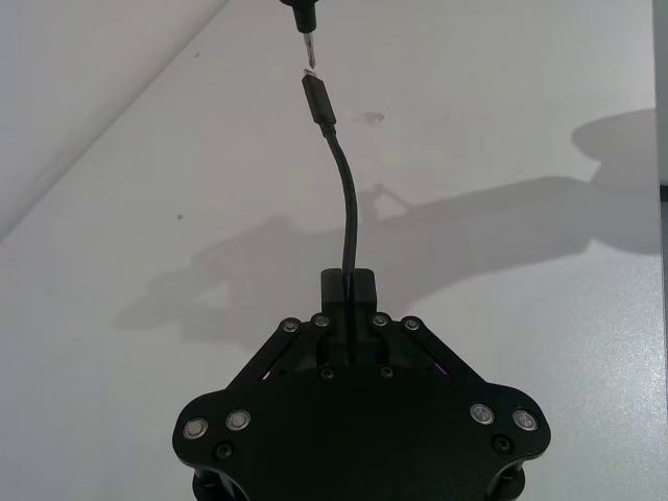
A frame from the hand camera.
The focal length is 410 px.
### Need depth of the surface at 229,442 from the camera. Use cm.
Close to 10.0 centimetres.

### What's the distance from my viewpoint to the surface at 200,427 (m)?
About 0.102 metres.

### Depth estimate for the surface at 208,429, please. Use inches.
Maybe 4.0 inches.

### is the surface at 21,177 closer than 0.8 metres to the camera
Yes

